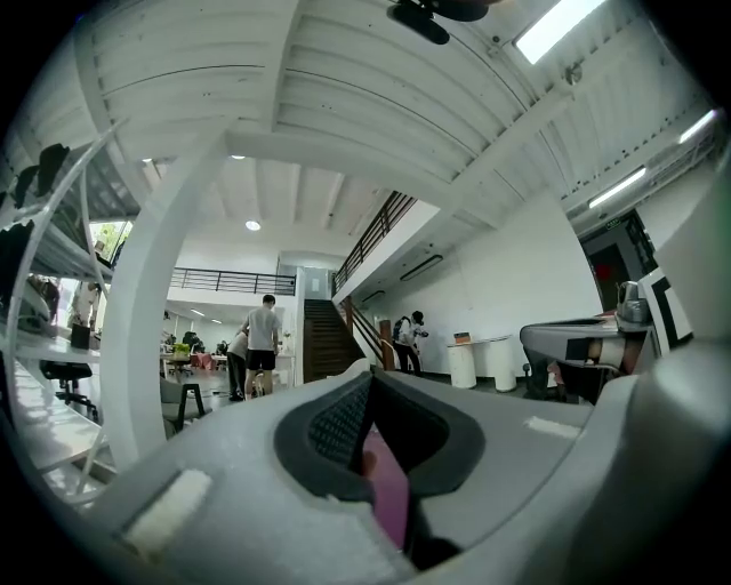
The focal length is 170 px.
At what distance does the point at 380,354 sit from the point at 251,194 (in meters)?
6.344

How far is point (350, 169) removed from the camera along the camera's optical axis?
1.361 meters

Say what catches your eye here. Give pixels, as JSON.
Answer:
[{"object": "purple cooker", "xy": [390, 497]}]

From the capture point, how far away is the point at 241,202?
4974 mm

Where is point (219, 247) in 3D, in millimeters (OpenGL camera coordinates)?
(-5388, 1459, -5049)

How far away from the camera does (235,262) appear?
17.233 feet

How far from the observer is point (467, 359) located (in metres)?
2.386

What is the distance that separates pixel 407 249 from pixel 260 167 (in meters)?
4.970

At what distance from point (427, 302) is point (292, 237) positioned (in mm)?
5714

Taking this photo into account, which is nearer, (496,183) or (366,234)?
(496,183)

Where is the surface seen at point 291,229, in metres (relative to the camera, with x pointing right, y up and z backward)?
(-3.132, 2.408, -6.557)

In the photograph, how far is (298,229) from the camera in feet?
21.962

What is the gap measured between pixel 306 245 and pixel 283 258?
42.66 inches

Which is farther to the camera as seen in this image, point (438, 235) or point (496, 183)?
point (438, 235)

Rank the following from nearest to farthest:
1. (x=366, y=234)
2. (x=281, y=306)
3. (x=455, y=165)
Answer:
(x=455, y=165), (x=366, y=234), (x=281, y=306)

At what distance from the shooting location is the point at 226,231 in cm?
527.3

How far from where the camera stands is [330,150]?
1166mm

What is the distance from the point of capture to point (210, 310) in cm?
452.8
